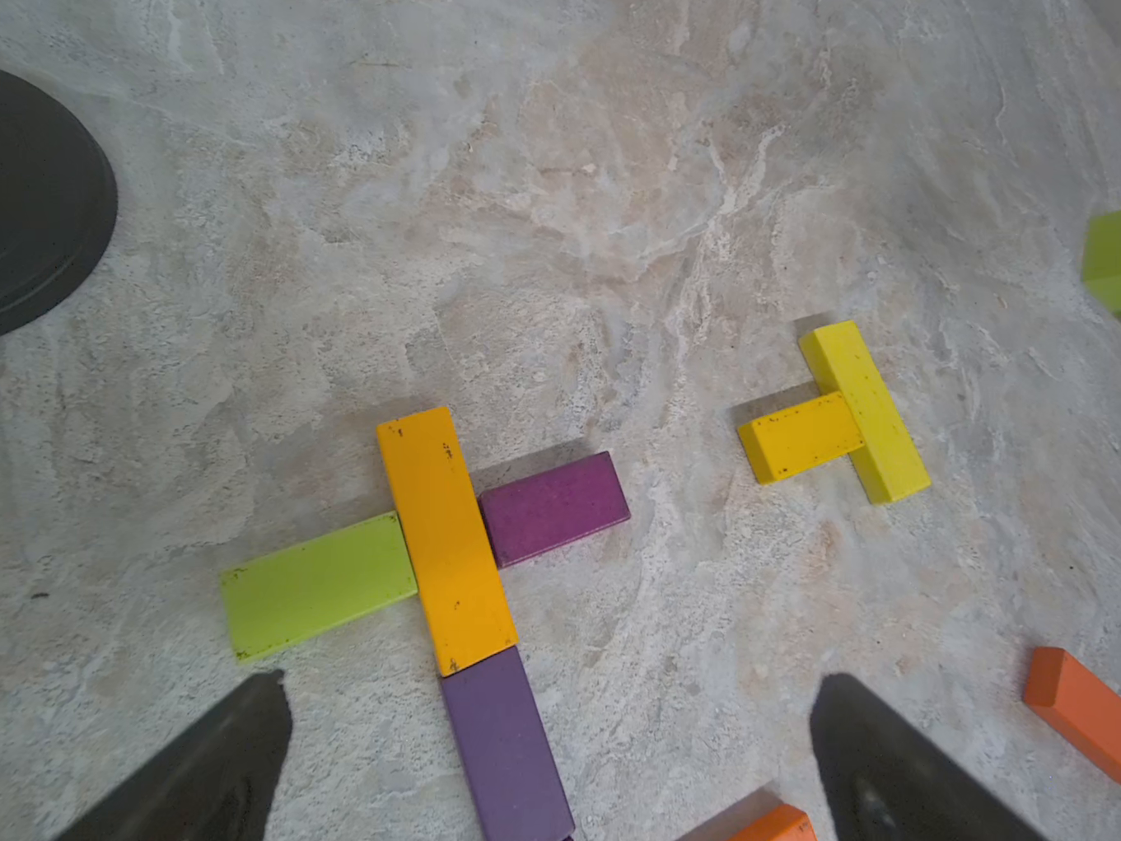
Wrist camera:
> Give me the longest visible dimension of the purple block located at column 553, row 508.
5.8cm
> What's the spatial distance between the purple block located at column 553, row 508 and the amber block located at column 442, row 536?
4.4cm
